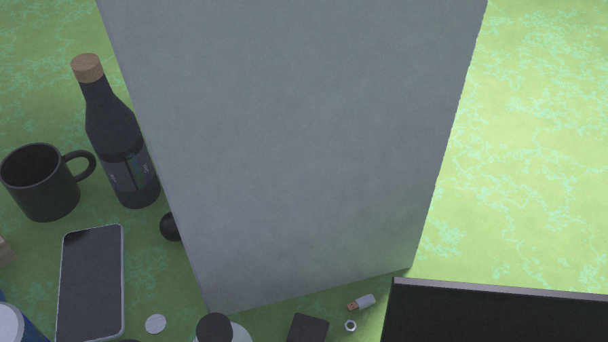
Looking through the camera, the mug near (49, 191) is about 0.684 m away.
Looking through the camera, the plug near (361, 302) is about 0.627 m away.
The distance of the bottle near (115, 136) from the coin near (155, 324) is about 0.224 m.
